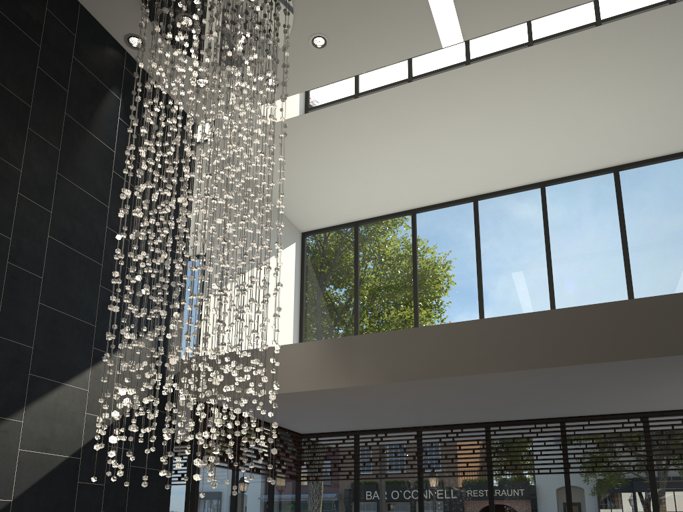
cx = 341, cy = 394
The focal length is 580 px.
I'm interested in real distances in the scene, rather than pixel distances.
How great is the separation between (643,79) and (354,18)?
301 cm

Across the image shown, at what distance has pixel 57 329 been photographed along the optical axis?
14.7 ft

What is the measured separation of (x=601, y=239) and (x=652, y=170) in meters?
1.02

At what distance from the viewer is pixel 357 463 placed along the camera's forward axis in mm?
7588

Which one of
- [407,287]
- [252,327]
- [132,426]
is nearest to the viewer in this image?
[132,426]

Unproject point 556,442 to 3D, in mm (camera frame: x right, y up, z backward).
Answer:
(2528, -567, -6759)

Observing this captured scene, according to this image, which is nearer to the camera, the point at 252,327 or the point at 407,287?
the point at 252,327

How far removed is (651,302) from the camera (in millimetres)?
4514

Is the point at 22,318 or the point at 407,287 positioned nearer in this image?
the point at 22,318

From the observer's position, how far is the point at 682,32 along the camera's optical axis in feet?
17.2

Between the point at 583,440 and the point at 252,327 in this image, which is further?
the point at 252,327

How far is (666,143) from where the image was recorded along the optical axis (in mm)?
6738

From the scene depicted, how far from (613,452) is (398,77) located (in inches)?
181

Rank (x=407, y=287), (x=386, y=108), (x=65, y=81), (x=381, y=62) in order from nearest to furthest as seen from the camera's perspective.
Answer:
1. (x=65, y=81)
2. (x=381, y=62)
3. (x=386, y=108)
4. (x=407, y=287)

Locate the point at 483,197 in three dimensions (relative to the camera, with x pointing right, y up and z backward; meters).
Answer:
(1.92, 2.67, -7.77)

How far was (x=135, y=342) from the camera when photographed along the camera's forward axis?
12.2 feet

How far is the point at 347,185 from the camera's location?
761 centimetres

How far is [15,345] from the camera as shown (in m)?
4.14

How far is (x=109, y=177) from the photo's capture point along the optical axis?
514 centimetres

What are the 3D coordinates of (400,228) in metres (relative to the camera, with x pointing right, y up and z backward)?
(0.84, 2.36, -8.19)

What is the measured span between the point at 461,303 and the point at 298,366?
9.65 ft

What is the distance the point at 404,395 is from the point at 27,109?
3947 mm

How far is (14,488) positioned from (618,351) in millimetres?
4613
